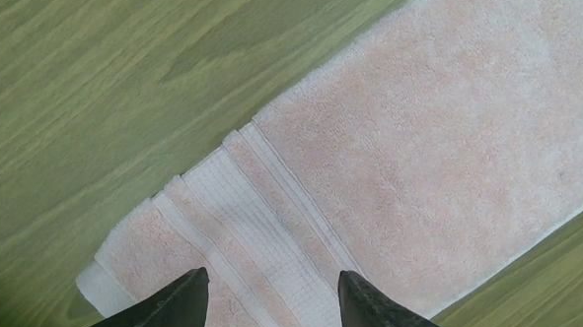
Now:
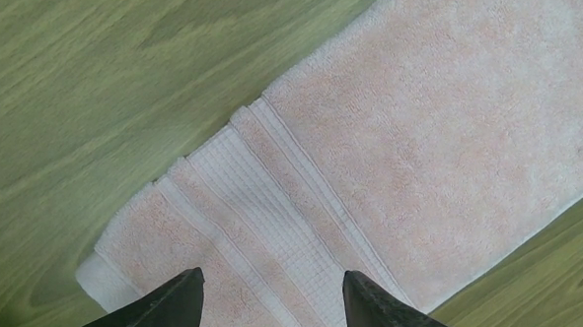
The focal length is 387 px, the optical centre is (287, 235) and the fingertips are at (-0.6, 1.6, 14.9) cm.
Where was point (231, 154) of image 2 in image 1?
[222, 173]
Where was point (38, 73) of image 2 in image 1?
[74, 109]
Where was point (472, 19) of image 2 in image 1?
[450, 51]
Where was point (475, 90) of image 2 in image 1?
[455, 116]
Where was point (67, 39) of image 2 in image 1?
[98, 79]
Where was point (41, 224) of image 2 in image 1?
[77, 243]
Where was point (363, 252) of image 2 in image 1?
[347, 267]
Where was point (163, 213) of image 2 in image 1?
[158, 226]
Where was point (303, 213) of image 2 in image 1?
[289, 229]
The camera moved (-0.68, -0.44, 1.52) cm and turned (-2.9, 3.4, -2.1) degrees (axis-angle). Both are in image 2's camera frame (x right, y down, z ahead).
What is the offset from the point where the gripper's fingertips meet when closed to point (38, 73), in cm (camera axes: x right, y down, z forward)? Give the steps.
In image 1: (74, 109)
Lens distortion: small
Without the rotation = (74, 109) rotated by (2.9, -3.4, 2.1) degrees = (44, 73)
Parallax in x = 44 − 38 = 6 px, too small to triangulate
Depth by eye ≈ 19.6 cm
Right of the camera ≈ -12.8 cm
Down from the camera ≈ -8.3 cm
From the fingertips = (right, down, depth) − fingertips = (-12.8, -8.3, 19.6) − (-0.6, 1.6, 14.9) = (-12.2, -9.9, 4.7) cm
If I closed now, would that point be between the fingertips? no
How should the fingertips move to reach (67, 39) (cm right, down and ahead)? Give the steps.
In image 1: (98, 79)
Lens distortion: small
Without the rotation = (98, 79) rotated by (2.9, -3.4, 2.1) degrees = (70, 43)
Parallax in y = 43 − 39 = 4 px, too small to triangulate
Depth by eye ≈ 19.5 cm
Right of the camera ≈ -11.3 cm
Down from the camera ≈ -10.0 cm
From the fingertips = (right, down, depth) − fingertips = (-11.3, -10.0, 19.5) − (-0.6, 1.6, 14.9) = (-10.7, -11.6, 4.6) cm
If I closed now, would that point be between the fingertips? no
